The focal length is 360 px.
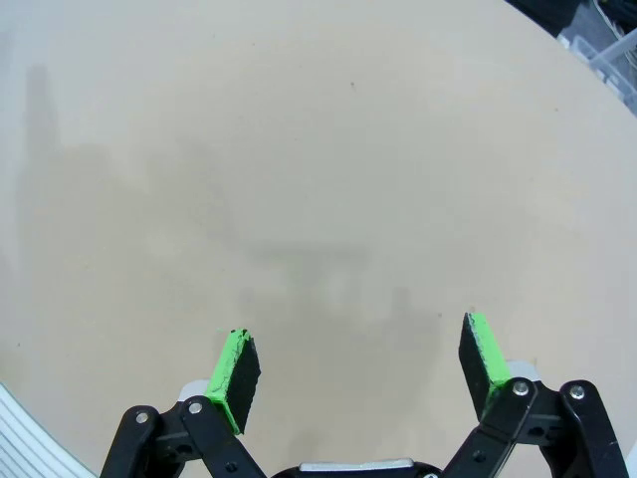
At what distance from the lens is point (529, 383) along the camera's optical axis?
3.29 inches

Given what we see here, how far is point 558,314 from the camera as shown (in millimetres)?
259

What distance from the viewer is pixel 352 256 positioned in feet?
0.820

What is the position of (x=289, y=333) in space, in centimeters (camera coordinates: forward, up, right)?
(24.1, -6.0, -2.1)

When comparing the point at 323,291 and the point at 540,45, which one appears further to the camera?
the point at 540,45

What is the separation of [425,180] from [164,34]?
25.4 cm

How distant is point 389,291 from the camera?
0.249 meters

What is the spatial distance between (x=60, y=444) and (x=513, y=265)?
0.408m

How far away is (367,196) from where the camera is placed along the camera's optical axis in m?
0.255

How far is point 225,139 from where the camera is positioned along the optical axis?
0.252m

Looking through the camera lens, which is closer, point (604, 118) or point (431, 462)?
point (431, 462)

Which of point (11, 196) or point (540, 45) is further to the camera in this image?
point (540, 45)

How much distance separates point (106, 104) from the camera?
0.812ft

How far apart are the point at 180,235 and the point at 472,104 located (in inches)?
10.03

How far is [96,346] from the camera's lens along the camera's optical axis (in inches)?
9.01

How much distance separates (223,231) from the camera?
0.245 meters

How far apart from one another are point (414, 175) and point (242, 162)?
4.98 inches

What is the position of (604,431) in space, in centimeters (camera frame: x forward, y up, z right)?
(6.1, -4.7, 7.2)

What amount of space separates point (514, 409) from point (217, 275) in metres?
0.206

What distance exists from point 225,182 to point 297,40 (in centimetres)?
13.4

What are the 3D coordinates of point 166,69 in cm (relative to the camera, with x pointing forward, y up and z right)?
(25.4, 14.5, -12.5)
